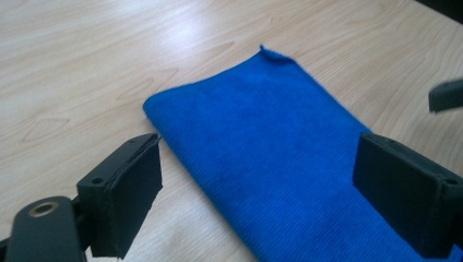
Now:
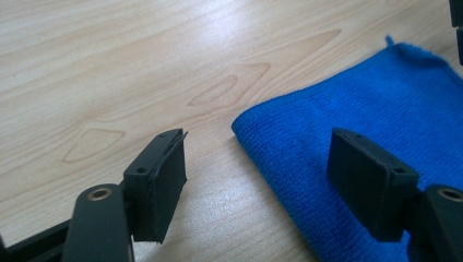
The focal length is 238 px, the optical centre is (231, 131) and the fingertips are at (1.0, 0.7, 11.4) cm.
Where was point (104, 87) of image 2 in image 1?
[53, 91]
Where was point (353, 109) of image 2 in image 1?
[229, 94]
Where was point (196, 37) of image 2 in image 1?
[124, 53]
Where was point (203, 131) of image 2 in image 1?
[126, 115]
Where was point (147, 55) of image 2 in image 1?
[87, 67]
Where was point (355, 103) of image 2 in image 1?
[231, 90]
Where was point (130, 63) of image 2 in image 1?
[73, 74]
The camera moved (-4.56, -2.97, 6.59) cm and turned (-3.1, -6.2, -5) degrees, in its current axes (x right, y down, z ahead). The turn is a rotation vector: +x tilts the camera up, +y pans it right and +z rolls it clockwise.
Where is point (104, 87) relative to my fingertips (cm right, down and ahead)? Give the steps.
Match in image 1: (53, 91)
Lens distortion: small
Corrected for the turn = (53, 91) rotated by (3.1, 6.2, 5) degrees = (93, 67)
Shift in y = 67 - 87 = -20 px
Pixels from centre = 67 - 131 = -64 px
Depth = (focal length × move down - pixels from centre × move ahead) / shift = (238 × (-2.97) - (-64) × 6.59) / (-20) = (-706.86 - (-421.76)) / (-20) = -285.1 / (-20) = 14.3 cm
Right of the camera = (x - centre x) × depth / focal length = (104 - 231) × 14.3 / 238 = -7.6 cm
Down from the camera = (y - centre y) × depth / focal length = (87 - 131) × 14.3 / 238 = -2.6 cm
Offset = (right, down, depth) - fingertips = (-7.6, -2.6, 14.3) - (1.0, 0.7, 11.4) = (-8.6, -3.3, 2.9) cm
Between the fingers? no
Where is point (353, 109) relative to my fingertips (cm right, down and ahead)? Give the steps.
Match in image 1: (229, 94)
Lens distortion: small
Corrected for the turn = (229, 94) rotated by (3.1, 6.2, 5) degrees = (259, 82)
Shift in x = 259 - 353 = -94 px
Pixels from centre = 259 - 231 = 28 px
Depth = (focal length × move right - pixels from centre × move ahead) / shift = (238 × (-4.56) - 28 × 6.59) / (-94) = (-1085.28 - 184.52) / (-94) = -1269.8 / (-94) = 13.5 cm
Right of the camera = (x - centre x) × depth / focal length = (353 - 231) × 13.5 / 238 = 6.9 cm
Down from the camera = (y - centre y) × depth / focal length = (109 - 131) × 13.5 / 238 = -1.2 cm
Offset = (right, down, depth) - fingertips = (6.9, -1.2, 13.5) - (1.0, 0.7, 11.4) = (5.9, -1.9, 2.1) cm
Between the fingers? no
